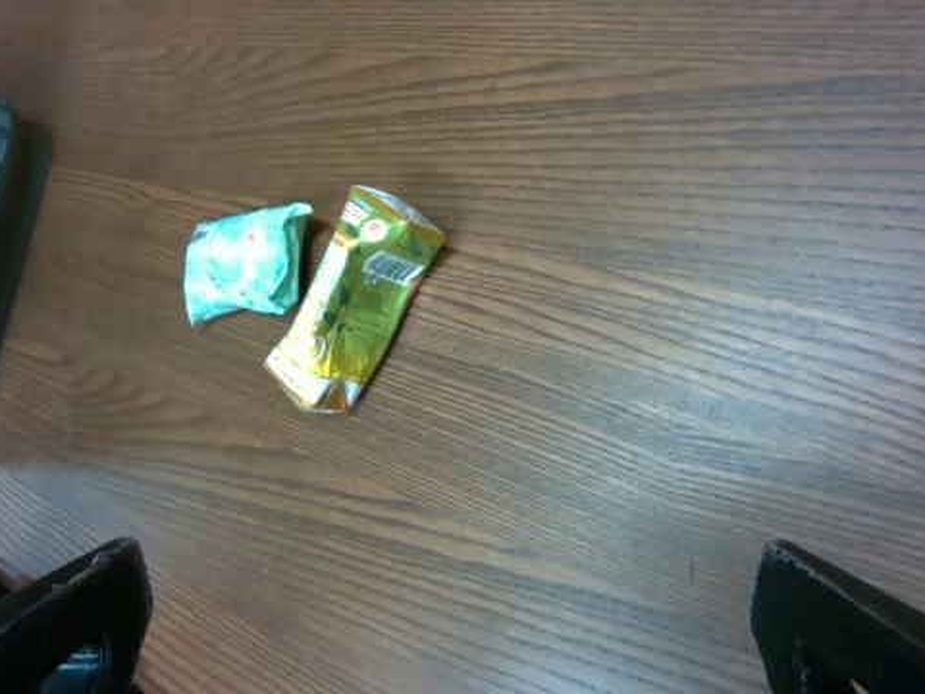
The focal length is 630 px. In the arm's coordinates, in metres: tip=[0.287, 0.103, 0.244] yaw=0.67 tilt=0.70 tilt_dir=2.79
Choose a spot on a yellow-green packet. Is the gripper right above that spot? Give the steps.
Yellow-green packet: pixel (322, 363)
Where the gripper would land: (647, 480)
Error right in the image ≈ -0.174 m
Error up in the image ≈ 0.065 m
Image right, in the arm's axes = (cos(yaw), sin(yaw)) = (cos(0.67), sin(0.67)) = (0.784, 0.621)
Image up, in the arm's axes = (-sin(yaw), cos(yaw)) = (-0.621, 0.784)
Move = error right × image right + error up × image up = -0.174 × (0.784, 0.621) + 0.065 × (-0.621, 0.784) = (-0.177, -0.057) m
Target = tip + move = (0.287, 0.103) + (-0.177, -0.057) = (0.110, 0.046) m
Distance to move = √((-0.177)² + (-0.057)²) = 0.186 m
Lined up (within 0.02 m)? 0.186 ≥ 0.02, so no
